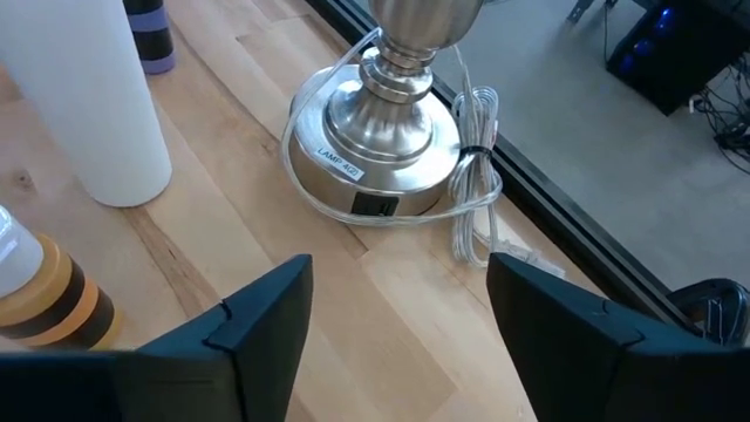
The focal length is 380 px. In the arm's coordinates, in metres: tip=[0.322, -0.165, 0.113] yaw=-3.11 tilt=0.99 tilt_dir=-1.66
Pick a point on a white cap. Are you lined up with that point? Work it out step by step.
White cap: pixel (21, 253)
Going straight down, the gripper lands at: (350, 373)
Offset right in the image ≈ -0.117 m
Offset up in the image ≈ 0.009 m
Image right, in the arm's axes = (cos(yaw), sin(yaw)) = (cos(-3.11), sin(-3.11)) = (-1.000, -0.032)
Image up, in the arm's axes = (-sin(yaw), cos(yaw)) = (0.032, -1.000)
Move = offset right × image right + offset up × image up = -0.117 × (-1.000, -0.032) + 0.009 × (0.032, -1.000) = (0.117, -0.005) m
Target = tip + move = (0.322, -0.165) + (0.117, -0.005) = (0.439, -0.170) m
Distance to move = √(0.117² + (-0.005)²) = 0.117 m
Lined up (within 0.02 m)? 0.117 ≥ 0.02, so no
